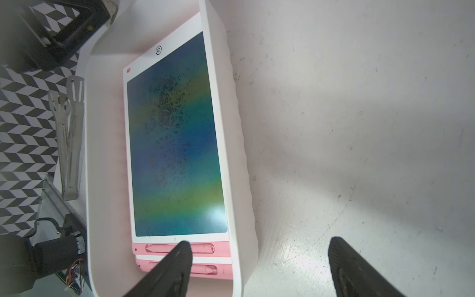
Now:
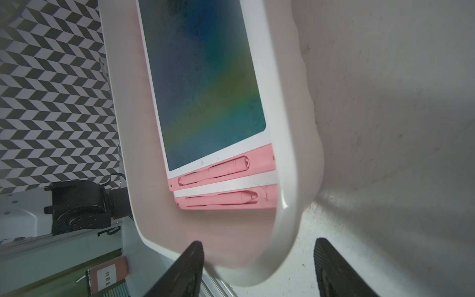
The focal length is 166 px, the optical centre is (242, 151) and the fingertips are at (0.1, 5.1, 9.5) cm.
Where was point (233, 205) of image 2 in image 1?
[198, 274]
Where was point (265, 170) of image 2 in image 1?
[224, 256]
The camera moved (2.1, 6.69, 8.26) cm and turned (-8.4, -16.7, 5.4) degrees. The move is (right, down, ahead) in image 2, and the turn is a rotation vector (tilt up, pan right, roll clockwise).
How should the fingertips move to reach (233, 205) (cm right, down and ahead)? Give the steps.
Same point in image 1: (198, 274)
Lens distortion: small, but non-square pixels can throw off triangulation
Estimated depth ≈ 12.2 cm
Right of the camera ≈ -0.7 cm
Down from the camera ≈ 3.7 cm
From the fingertips = (right, down, depth) - fingertips = (-0.7, 3.7, 12.2) - (0.1, 5.1, 9.5) = (-0.8, -1.4, 2.7) cm
Between the fingers? no
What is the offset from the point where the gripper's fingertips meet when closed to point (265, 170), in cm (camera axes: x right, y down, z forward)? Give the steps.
Same point in image 1: (224, 256)
Lens distortion: small, but non-square pixels can throw off triangulation
Estimated depth ≈ 10.2 cm
Right of the camera = (x - centre x) · depth / focal length = (265 - 242) · 10.2 / 166 = 1.4 cm
Down from the camera = (y - centre y) · depth / focal length = (170 - 151) · 10.2 / 166 = 1.2 cm
From the fingertips = (right, down, depth) - fingertips = (1.4, 1.2, 10.2) - (0.1, 5.1, 9.5) = (1.3, -3.9, 0.7) cm
Between the fingers? no
